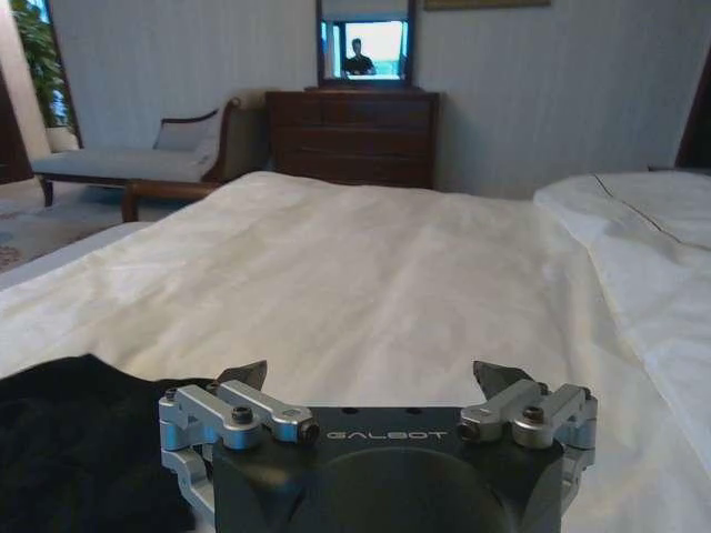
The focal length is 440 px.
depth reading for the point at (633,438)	0.44 m
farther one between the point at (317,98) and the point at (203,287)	The point at (317,98)
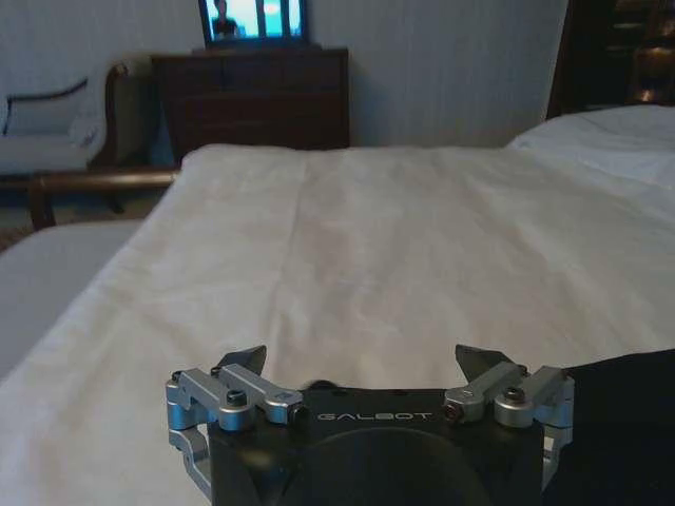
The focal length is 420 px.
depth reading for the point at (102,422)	0.36 m
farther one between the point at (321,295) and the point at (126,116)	The point at (126,116)
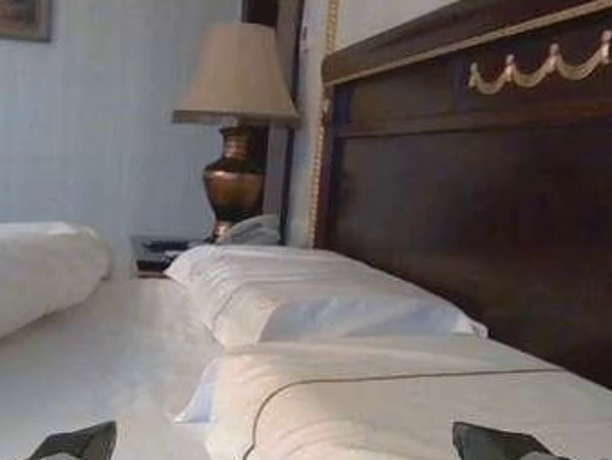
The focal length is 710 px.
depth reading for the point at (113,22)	3.47 m
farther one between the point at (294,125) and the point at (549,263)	The point at (294,125)
